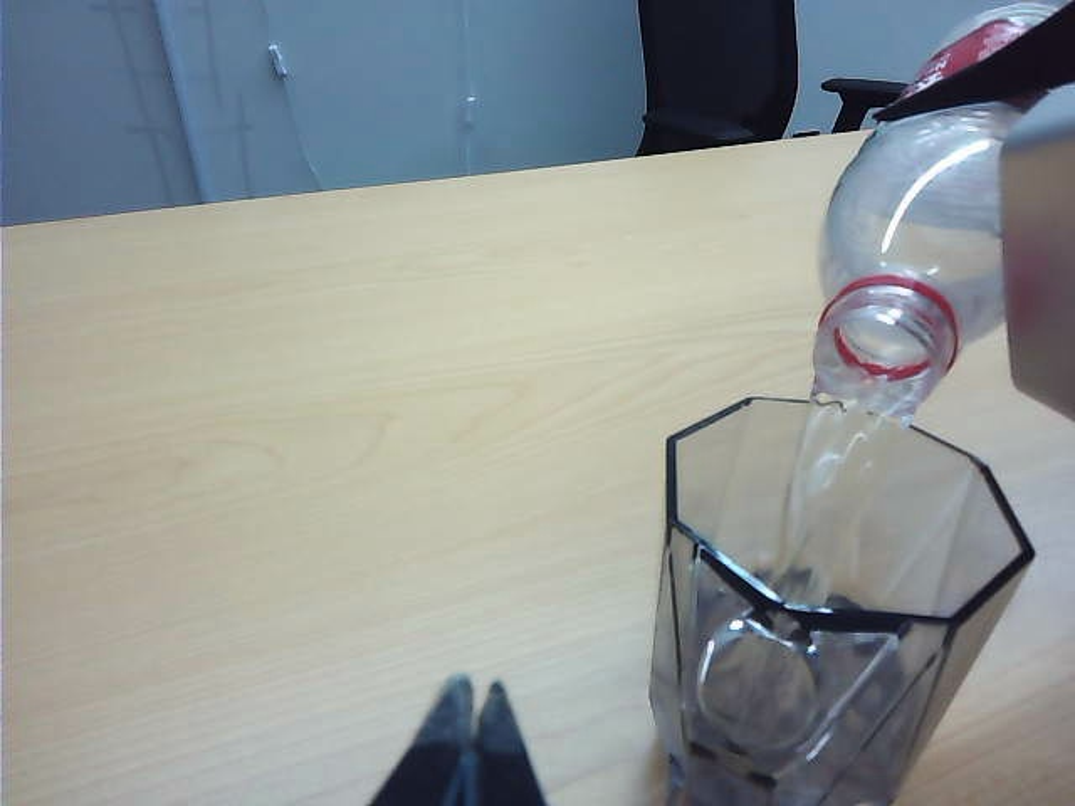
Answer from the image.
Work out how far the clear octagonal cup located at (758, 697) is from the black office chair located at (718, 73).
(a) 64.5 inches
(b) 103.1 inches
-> (a) 64.5 inches
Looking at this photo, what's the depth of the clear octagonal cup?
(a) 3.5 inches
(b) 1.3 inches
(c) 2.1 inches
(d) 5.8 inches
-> (d) 5.8 inches
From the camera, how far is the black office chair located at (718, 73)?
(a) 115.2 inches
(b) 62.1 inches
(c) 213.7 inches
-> (b) 62.1 inches
